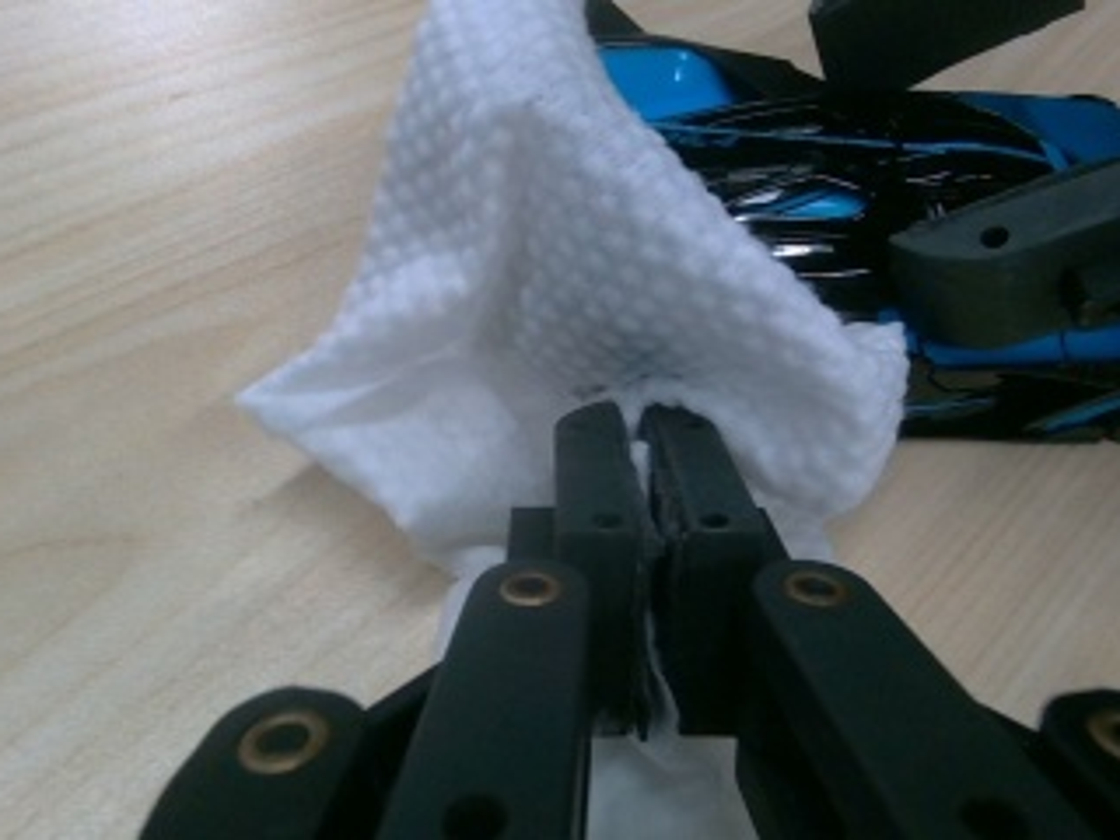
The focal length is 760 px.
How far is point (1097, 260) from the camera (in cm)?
9.0
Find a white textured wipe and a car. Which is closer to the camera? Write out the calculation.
White textured wipe: pixel (565, 288), depth ≈ 8.0 cm
Car: pixel (831, 166), depth ≈ 11.2 cm
Depths: 8.0 < 11.2
Closer to the camera: white textured wipe
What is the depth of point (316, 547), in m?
0.103
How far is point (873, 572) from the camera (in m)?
0.117
